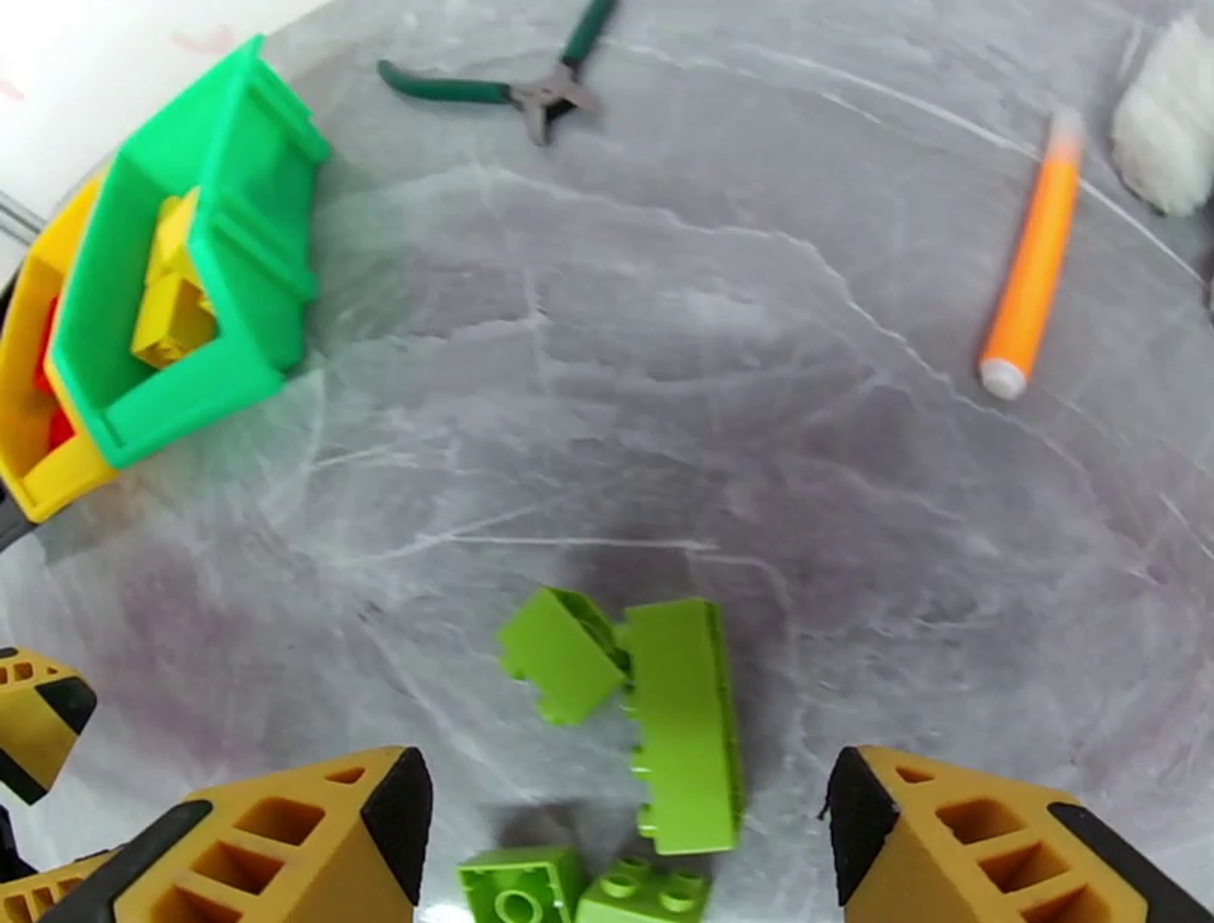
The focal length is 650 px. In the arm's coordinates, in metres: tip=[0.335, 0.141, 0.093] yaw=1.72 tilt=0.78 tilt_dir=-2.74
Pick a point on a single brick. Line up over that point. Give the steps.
Single brick: pixel (686, 737)
Where the gripper would land: (690, 735)
Error right in the image ≈ -0.001 m
Error up in the image ≈ -0.001 m
Image right, in the arm's axes = (cos(yaw), sin(yaw)) = (cos(1.72), sin(1.72)) = (-0.149, 0.989)
Image up, in the arm's axes = (-sin(yaw), cos(yaw)) = (-0.989, -0.149)
Move = error right · image right + error up · image up = -0.001 · (-0.149, 0.989) + (-0.001) · (-0.989, -0.149) = (0.001, -0.001) m
Target = tip + move = (0.335, 0.141) + (0.001, -0.001) = (0.336, 0.140) m
Distance to move = √(0.001² + (-0.001)²) = 0.001 m
Lined up before the move (within 0.02 m)? 0.001 < 0.02, so yes
